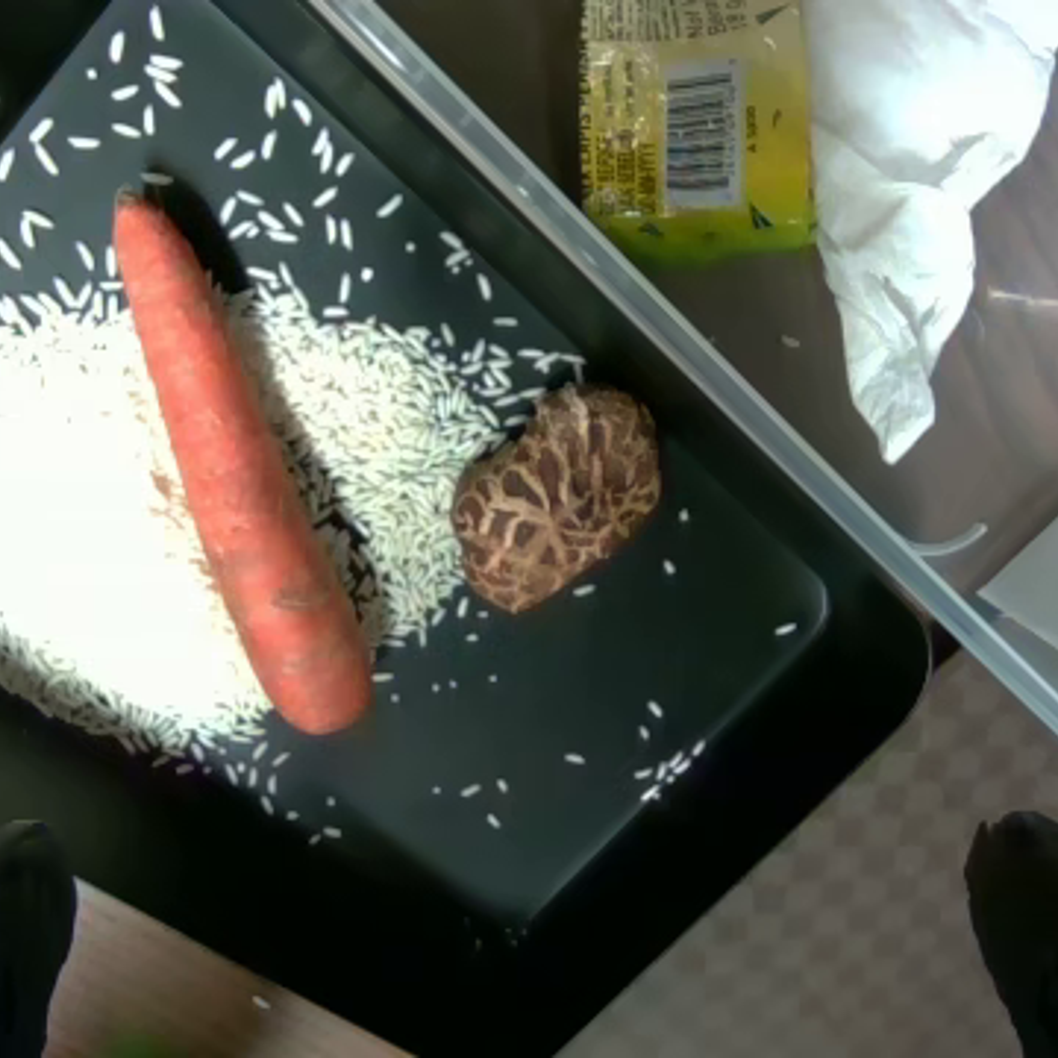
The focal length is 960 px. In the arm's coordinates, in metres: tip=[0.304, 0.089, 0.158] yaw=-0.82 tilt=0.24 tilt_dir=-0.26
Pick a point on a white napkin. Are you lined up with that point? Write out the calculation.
White napkin: at (933, 69)
Where the gripper would land: (391, 455)
Gap right in the image ≈ 0.126 m
Gap up in the image ≈ 0.093 m
Image right, in the arm's axes = (cos(yaw), sin(yaw)) = (cos(-0.82), sin(-0.82)) = (0.682, -0.731)
Image up, in the arm's axes = (-sin(yaw), cos(yaw)) = (0.731, 0.682)
Move = gap right * image right + gap up * image up = 0.126 * (0.682, -0.731) + 0.093 * (0.731, 0.682) = (0.154, -0.029) m
Goal = tip + move = (0.304, 0.089) + (0.154, -0.029) = (0.458, 0.060) m
Length of the move = sqrt(0.154^2 + (-0.029)^2) = 0.157 m
Lined up (within 0.02 m)? 0.157 >= 0.02, so no
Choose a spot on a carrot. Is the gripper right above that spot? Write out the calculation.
Carrot: at (292, 612)
Where the gripper would land: (391, 455)
Gap right in the image ≈ -0.027 m
Gap up in the image ≈ -0.031 m
Image right, in the arm's axes = (cos(yaw), sin(yaw)) = (cos(-0.82), sin(-0.82)) = (0.682, -0.731)
Image up, in the arm's axes = (-sin(yaw), cos(yaw)) = (0.731, 0.682)
Move = gap right * image right + gap up * image up = -0.027 * (0.682, -0.731) + (-0.031) * (0.731, 0.682) = (-0.041, -0.001) m
Goal = tip + move = (0.304, 0.089) + (-0.041, -0.001) = (0.263, 0.088) m
Length of the move = sqrt((-0.041)^2 + (-0.001)^2) = 0.041 m
Lined up (within 0.02 m)? 0.041 >= 0.02, so no
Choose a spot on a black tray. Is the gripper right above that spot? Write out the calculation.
Black tray: at (462, 930)
Where the gripper would land: (391, 455)
Gap right in the image ≈ 0.018 m
Gap up in the image ≈ -0.161 m
Image right, in the arm's axes = (cos(yaw), sin(yaw)) = (cos(-0.82), sin(-0.82)) = (0.682, -0.731)
Image up, in the arm's axes = (-sin(yaw), cos(yaw)) = (0.731, 0.682)
Move = gap right * image right + gap up * image up = 0.018 * (0.682, -0.731) + (-0.161) * (0.731, 0.682) = (-0.105, -0.123) m
Goal = tip + move = (0.304, 0.089) + (-0.105, -0.123) = (0.199, -0.034) m
Length of the move = sqrt((-0.105)^2 + (-0.123)^2) = 0.162 m
Lined up (within 0.02 m)? 0.162 >= 0.02, so no
